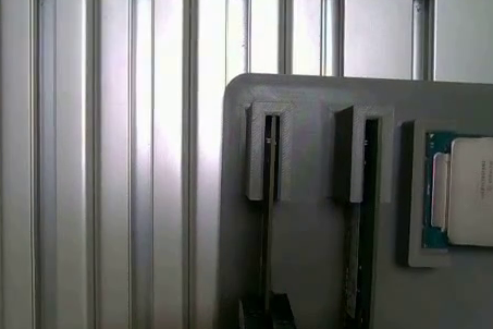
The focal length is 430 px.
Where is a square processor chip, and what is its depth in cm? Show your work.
Position in the image: (489, 184)
Edges: (488, 246), (492, 137)
Size in pixels = √((492 − 488)² + (246 − 137)²) = 109 px
True size ≈ 4.2 cm
Depth = focal length × true size ÷ size in pixels = 430 × 4.2 ÷ 109 = 16.6 cm
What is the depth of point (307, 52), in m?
0.181
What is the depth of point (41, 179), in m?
0.180
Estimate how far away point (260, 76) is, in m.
0.174
